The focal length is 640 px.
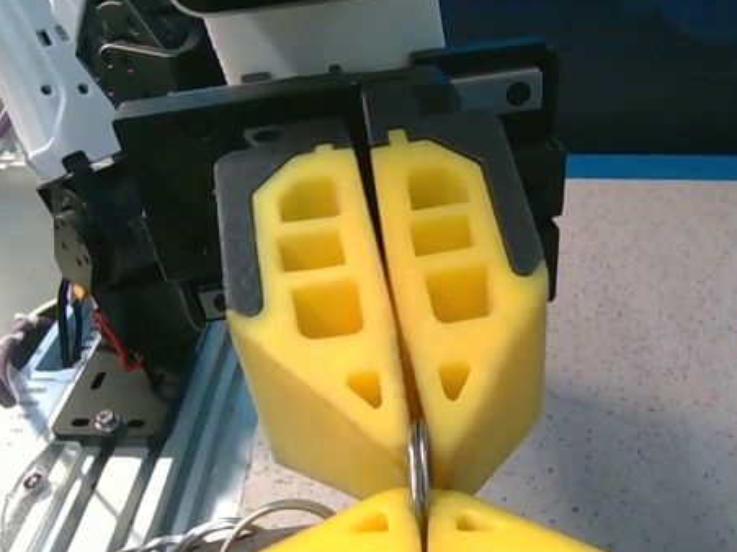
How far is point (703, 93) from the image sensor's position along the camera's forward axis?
0.661 metres

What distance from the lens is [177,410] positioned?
16.67 inches

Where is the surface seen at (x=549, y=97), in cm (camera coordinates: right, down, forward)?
(4.4, -4.3, 15.2)

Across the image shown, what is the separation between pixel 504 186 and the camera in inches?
4.49

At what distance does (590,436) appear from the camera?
390 millimetres

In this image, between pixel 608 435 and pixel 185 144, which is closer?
pixel 185 144

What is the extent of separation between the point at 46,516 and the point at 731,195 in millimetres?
637

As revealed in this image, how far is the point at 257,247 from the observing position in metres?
0.111

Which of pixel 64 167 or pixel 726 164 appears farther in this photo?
pixel 726 164

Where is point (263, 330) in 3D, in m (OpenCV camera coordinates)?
(-0.016, 0.008, 0.100)

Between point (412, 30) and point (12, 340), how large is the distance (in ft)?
1.412

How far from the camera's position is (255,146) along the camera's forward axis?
0.133 metres

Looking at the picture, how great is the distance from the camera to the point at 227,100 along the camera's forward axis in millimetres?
136

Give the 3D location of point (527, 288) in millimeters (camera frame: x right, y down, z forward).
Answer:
(26, 2, 101)

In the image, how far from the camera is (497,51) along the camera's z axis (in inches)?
5.86

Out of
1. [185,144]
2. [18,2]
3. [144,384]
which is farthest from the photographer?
[144,384]

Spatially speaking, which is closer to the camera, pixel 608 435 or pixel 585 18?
pixel 608 435

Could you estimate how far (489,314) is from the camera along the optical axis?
0.103 m

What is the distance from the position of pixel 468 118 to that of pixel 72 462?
363mm

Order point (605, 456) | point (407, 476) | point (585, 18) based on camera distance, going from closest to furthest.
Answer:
point (407, 476) < point (605, 456) < point (585, 18)

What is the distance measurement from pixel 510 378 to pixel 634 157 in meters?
0.671

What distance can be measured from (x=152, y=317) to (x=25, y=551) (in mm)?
147
